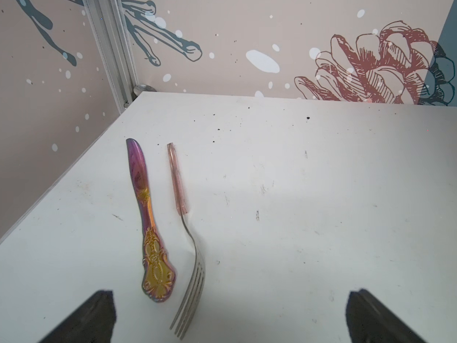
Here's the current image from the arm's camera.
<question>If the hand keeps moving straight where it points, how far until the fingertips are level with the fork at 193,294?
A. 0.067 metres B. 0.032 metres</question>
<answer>A</answer>
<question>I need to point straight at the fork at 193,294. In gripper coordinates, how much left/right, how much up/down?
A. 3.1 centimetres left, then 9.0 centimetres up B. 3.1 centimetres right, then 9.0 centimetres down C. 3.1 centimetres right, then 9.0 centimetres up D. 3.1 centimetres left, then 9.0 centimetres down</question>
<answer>D</answer>
